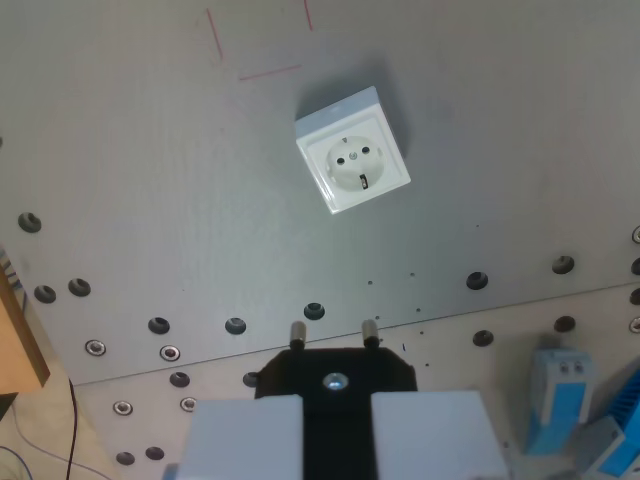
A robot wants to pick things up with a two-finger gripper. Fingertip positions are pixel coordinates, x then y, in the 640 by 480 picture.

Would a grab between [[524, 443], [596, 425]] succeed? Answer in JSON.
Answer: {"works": false, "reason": "off_balance"}

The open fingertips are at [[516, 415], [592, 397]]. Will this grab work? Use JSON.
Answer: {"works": true}

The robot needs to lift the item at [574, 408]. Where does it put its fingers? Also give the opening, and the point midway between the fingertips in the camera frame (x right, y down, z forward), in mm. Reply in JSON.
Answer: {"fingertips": [[506, 386], [604, 387]], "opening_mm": 86, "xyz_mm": [208, 116, 540]}

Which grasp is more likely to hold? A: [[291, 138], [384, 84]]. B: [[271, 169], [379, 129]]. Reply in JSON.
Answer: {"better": "A", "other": "finger_hits_object"}

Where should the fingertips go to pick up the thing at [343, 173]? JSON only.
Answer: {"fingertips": [[300, 170], [407, 123]]}

